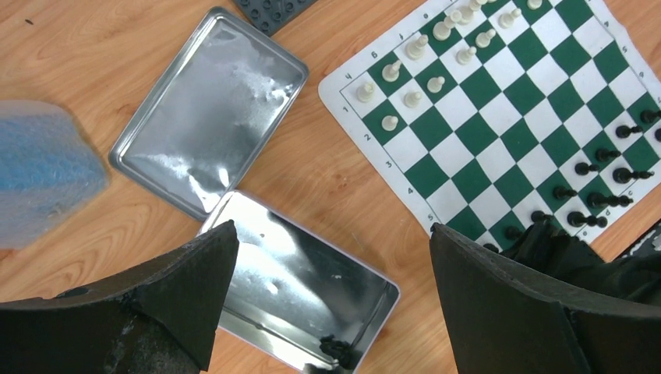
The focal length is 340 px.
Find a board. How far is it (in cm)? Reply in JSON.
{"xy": [478, 153], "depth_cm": 37.4}
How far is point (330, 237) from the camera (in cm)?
35.9
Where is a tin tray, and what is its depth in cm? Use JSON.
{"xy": [214, 107], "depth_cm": 34.3}
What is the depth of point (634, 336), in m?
0.049
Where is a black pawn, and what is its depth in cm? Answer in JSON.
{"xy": [604, 155], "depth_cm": 38.4}
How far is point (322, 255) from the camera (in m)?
0.357
